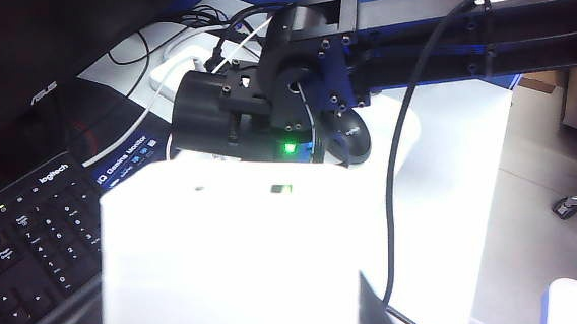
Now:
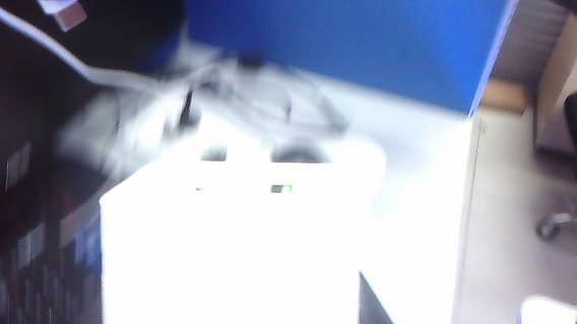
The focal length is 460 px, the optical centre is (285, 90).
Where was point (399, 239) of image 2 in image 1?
[427, 209]
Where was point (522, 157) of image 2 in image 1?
[547, 136]
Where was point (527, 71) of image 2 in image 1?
hidden
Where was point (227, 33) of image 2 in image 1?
out of view
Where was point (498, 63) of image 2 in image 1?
hidden
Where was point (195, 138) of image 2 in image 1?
hidden
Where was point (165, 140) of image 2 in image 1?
hidden
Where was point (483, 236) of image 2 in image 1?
[498, 210]
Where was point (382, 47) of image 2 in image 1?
hidden
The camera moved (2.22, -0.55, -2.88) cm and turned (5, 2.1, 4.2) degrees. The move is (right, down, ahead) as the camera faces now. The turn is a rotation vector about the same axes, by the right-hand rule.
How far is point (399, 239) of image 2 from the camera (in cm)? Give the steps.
In image 1: (427, 209)
Lens distortion: small
Without the rotation = (427, 209) rotated by (-5, -2.1, -4.2) degrees = (422, 241)
Parallax in x = 422 - 399 = 23 px
Pixels from centre = 422 - 285 = 137 px
Depth = (focal length * move right - pixels from centre * move ahead) / parallax = (460 * 2.22 - 137 * (-2.88)) / 23 = (1021.2 - (-394.56)) / 23 = 1415.76 / 23 = 61.6 cm
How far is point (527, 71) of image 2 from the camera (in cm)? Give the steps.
In image 1: hidden, so can't triangulate
Depth ~ 223.1 cm
